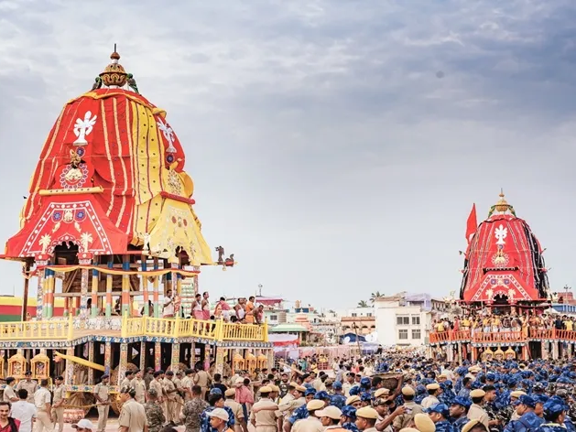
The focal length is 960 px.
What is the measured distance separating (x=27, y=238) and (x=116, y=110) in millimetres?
5104

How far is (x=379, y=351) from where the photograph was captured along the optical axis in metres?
71.2

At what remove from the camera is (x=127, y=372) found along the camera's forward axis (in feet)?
73.2

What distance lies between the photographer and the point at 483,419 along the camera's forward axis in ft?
37.7

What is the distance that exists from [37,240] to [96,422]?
684 cm

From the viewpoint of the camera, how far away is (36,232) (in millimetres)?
29839

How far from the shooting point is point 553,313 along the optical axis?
7916cm

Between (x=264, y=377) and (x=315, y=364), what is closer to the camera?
(x=264, y=377)

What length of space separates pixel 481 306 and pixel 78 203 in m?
44.7

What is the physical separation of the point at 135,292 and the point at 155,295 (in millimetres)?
640

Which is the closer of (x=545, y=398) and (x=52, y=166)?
(x=545, y=398)

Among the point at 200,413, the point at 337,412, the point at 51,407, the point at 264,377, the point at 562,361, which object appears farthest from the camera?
the point at 562,361

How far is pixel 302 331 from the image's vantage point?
78998 millimetres

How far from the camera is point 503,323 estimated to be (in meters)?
58.6

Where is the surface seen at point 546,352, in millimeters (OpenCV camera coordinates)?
(15544, 8241, 58009)

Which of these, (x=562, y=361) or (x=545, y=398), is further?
(x=562, y=361)

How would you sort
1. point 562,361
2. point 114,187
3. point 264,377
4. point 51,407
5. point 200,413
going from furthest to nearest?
point 562,361
point 114,187
point 264,377
point 51,407
point 200,413

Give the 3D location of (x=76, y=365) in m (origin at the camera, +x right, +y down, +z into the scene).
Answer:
(-5.91, 4.18, 26.93)

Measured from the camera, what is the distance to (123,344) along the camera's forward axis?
26.9 meters

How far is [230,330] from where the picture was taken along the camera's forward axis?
2969 cm

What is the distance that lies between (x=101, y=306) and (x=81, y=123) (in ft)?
20.5

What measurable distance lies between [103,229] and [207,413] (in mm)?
19521

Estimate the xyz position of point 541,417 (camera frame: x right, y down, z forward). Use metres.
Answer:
(2.77, 2.21, 10.54)
